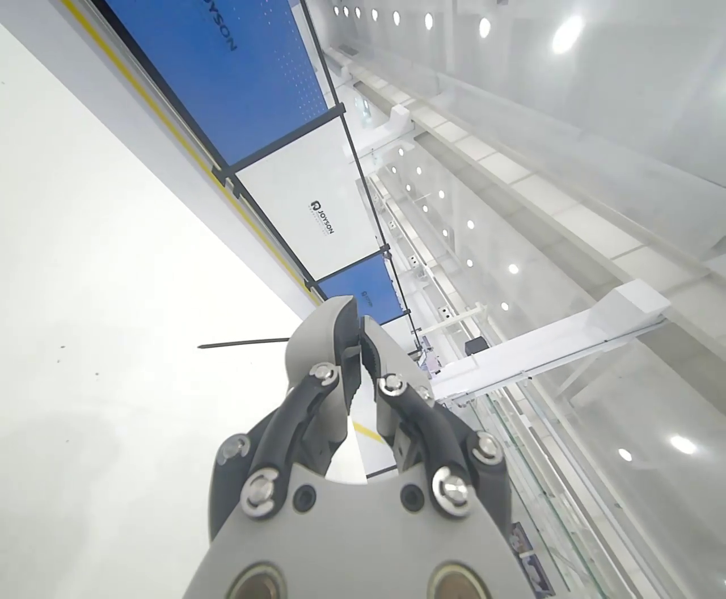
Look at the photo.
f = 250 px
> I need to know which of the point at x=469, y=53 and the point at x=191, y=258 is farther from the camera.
the point at x=469, y=53
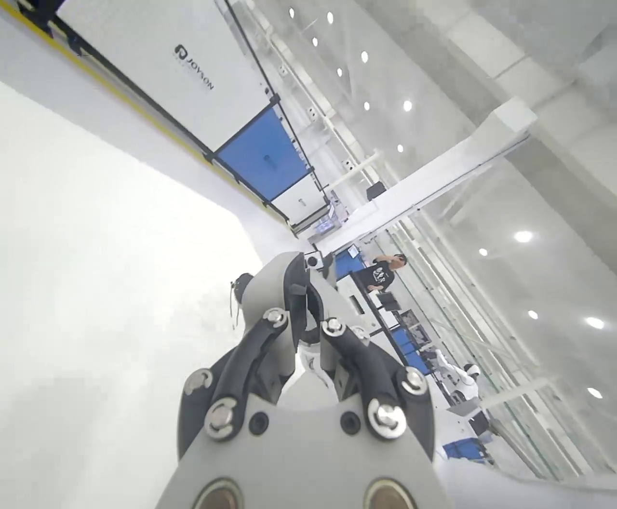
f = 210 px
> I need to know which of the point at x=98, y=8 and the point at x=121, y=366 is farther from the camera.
the point at x=98, y=8
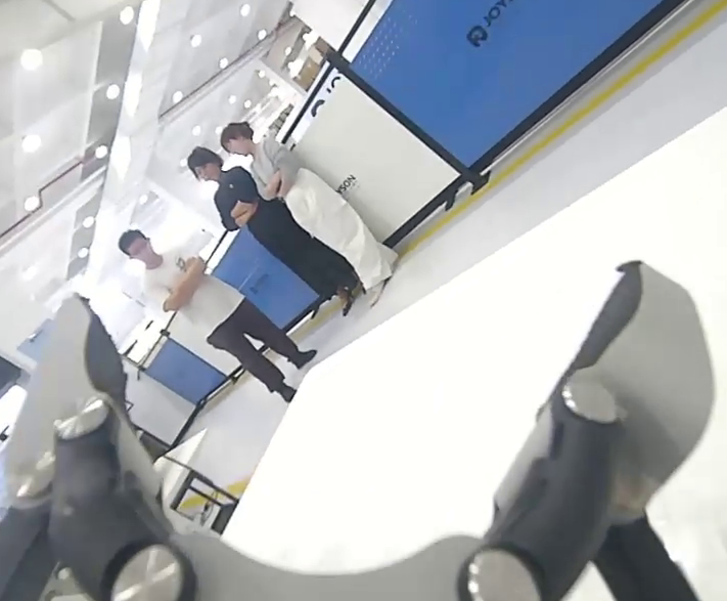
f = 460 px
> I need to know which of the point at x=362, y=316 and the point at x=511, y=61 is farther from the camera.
the point at x=362, y=316
